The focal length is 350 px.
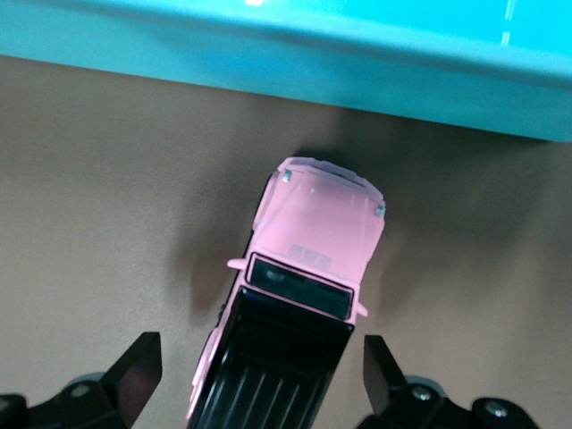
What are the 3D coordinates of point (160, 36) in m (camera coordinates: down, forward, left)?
(-0.046, 0.088, 0.033)

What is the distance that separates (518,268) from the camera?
0.17 m

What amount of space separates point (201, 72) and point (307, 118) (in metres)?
0.05

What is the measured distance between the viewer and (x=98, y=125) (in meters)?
0.16

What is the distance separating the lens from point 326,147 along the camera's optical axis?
0.17 meters

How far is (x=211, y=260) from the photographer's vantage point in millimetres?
171

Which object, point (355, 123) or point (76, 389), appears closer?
point (76, 389)

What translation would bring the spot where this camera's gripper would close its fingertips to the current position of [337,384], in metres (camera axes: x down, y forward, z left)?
(0.028, 0.014, -0.036)

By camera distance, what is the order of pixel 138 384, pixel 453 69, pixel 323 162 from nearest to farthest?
pixel 453 69, pixel 138 384, pixel 323 162

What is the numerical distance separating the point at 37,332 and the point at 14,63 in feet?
0.43

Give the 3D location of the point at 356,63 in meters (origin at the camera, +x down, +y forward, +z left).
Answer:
(-0.038, 0.086, -0.017)

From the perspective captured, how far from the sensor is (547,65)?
72 millimetres

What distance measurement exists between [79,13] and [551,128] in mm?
159

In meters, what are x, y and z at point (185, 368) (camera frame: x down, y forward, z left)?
(0.079, 0.177, 0.053)

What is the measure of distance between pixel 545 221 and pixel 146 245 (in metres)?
0.20

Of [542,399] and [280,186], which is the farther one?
[542,399]

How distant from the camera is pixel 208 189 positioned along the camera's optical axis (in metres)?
0.17

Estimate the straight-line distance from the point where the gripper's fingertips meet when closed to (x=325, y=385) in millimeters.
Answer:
47

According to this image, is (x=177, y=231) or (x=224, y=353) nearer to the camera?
(x=224, y=353)

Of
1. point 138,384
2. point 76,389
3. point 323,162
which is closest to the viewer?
point 76,389

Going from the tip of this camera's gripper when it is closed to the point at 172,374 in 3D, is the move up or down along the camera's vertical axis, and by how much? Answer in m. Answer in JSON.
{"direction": "down", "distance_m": 0.022}

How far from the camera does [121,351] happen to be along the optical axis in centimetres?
17.6

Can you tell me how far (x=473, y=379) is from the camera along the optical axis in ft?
0.58

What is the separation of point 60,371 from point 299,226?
0.492ft

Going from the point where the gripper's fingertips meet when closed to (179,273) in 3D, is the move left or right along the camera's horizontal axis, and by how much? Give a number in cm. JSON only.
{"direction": "left", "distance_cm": 4.3}

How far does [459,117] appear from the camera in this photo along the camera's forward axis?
141mm

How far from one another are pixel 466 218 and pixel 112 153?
17.5 cm
